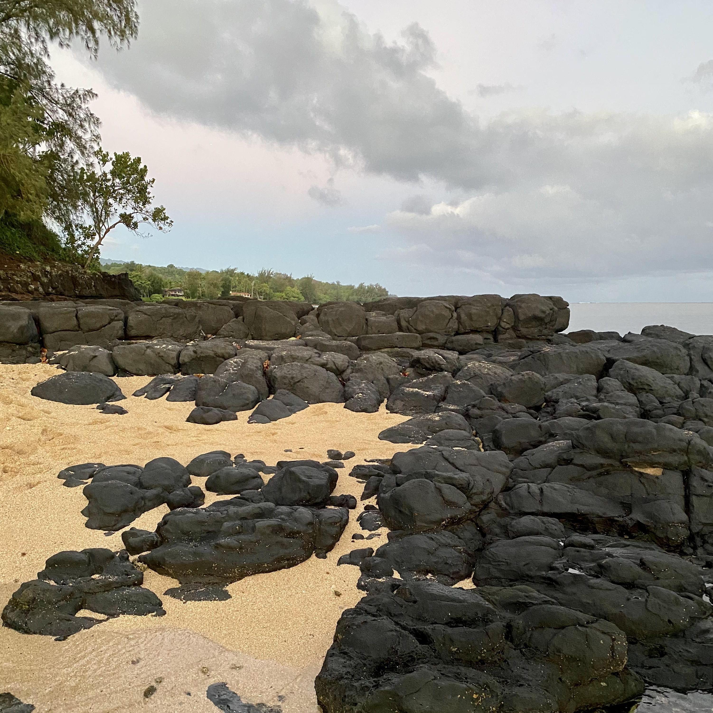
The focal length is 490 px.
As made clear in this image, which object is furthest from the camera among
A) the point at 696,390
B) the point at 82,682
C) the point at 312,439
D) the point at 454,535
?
the point at 696,390

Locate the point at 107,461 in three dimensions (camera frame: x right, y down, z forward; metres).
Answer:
(-2.73, 1.15, 5.38)

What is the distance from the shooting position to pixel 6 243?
47.8 ft

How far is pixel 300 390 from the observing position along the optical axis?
841cm

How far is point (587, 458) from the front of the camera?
4.89 metres

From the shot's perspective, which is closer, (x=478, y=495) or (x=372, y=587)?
(x=372, y=587)

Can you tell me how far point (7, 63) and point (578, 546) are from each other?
20762 mm

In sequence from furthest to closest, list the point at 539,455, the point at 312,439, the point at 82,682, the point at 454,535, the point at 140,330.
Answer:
the point at 140,330
the point at 312,439
the point at 539,455
the point at 454,535
the point at 82,682

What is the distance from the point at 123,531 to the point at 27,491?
1.33 m

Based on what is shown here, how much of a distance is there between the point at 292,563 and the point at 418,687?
1.59 m

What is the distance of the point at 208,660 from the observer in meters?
2.79

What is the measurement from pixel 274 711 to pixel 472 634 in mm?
1096

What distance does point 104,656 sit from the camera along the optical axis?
2766mm

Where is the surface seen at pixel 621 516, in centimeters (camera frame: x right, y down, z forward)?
(237, 143, 439)

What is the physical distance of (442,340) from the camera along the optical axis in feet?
40.5

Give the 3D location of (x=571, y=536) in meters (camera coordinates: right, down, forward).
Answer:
(1.76, 1.47, 4.01)

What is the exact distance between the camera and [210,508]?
419cm

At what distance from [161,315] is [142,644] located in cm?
900

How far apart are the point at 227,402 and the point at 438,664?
5.74 meters

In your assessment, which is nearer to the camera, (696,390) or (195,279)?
(696,390)

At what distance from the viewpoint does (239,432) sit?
668 cm

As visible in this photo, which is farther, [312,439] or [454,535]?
[312,439]

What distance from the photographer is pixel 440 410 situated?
25.7 feet
